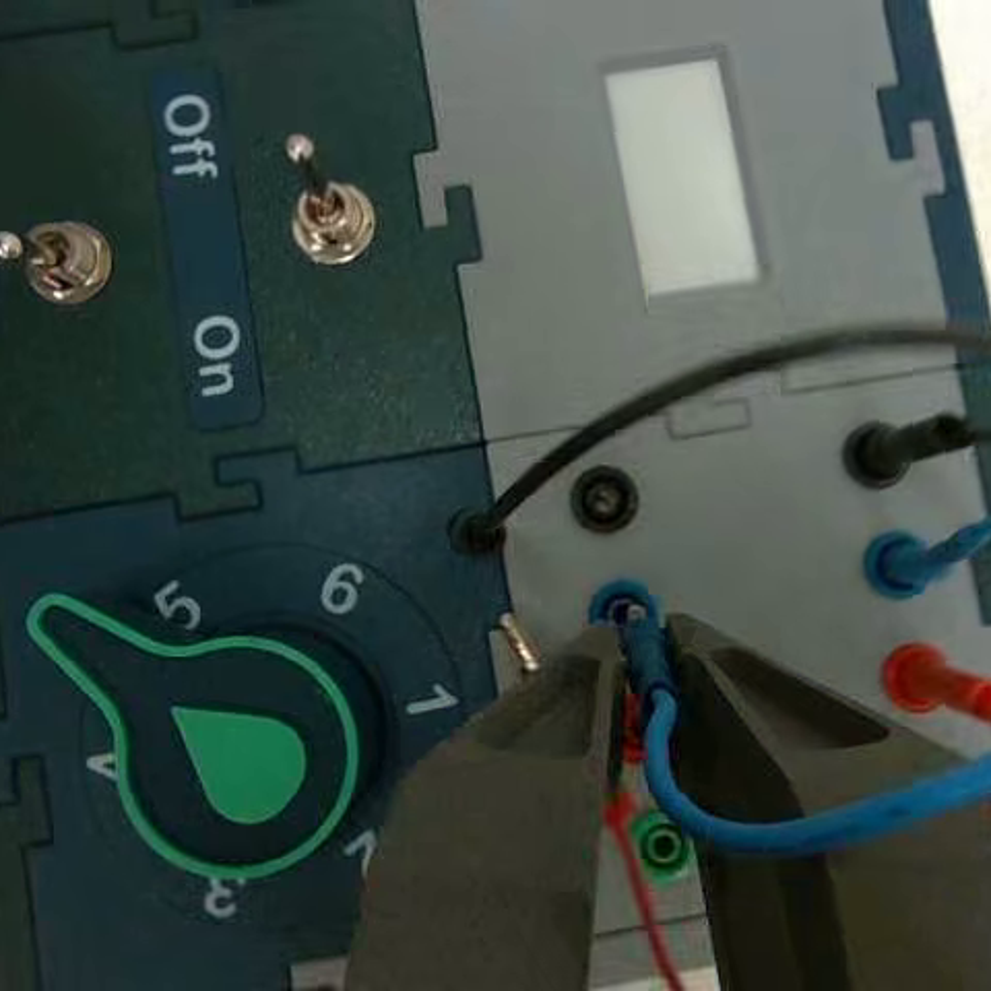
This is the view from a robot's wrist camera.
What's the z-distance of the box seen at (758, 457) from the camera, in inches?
7.0
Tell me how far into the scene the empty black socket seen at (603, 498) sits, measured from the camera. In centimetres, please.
17.5
